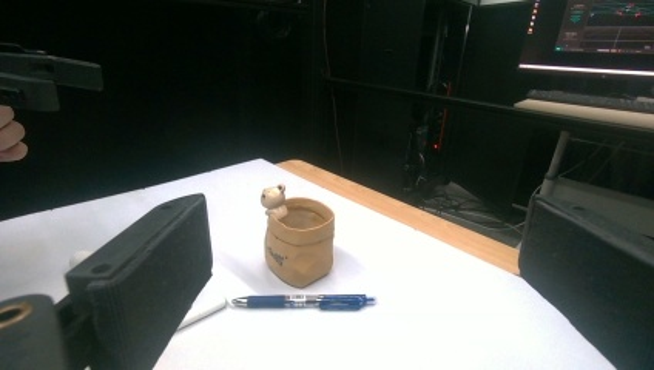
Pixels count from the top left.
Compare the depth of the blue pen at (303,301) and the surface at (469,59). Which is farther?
The surface at (469,59) is the more distant one.
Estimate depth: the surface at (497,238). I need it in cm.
174.1 cm, roughly.
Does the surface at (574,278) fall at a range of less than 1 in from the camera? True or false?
False
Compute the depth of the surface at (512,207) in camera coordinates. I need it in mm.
About 1759 mm from the camera.
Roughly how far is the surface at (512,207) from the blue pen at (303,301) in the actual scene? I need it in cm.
Best guess: 172.8 cm.
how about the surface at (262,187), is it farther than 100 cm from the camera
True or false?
False
